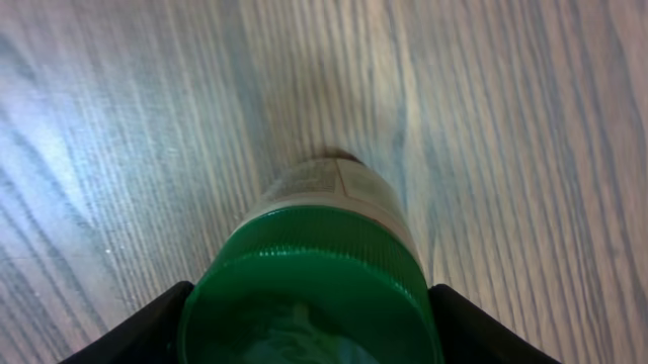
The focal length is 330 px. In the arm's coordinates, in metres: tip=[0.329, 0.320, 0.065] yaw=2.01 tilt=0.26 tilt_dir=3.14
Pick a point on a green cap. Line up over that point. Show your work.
Green cap: pixel (314, 254)
Where the gripper would land: (320, 301)
Gap right in the picture ≈ -0.004 m
Gap up in the picture ≈ 0.025 m
Picture right, in the arm's axes = (cos(yaw), sin(yaw)) = (cos(2.01), sin(2.01)) = (-0.425, 0.905)
Picture up, in the arm's axes = (-sin(yaw), cos(yaw)) = (-0.905, -0.425)
Move = gap right × picture right + gap up × picture up = -0.004 × (-0.425, 0.905) + 0.025 × (-0.905, -0.425) = (-0.021, -0.014) m
Target = tip + move = (0.329, 0.320) + (-0.021, -0.014) = (0.308, 0.306) m
Distance to move = √((-0.021)² + (-0.014)²) = 0.025 m
Lined up to begin with (within 0.02 m)? 0.025 ≥ 0.02, so no
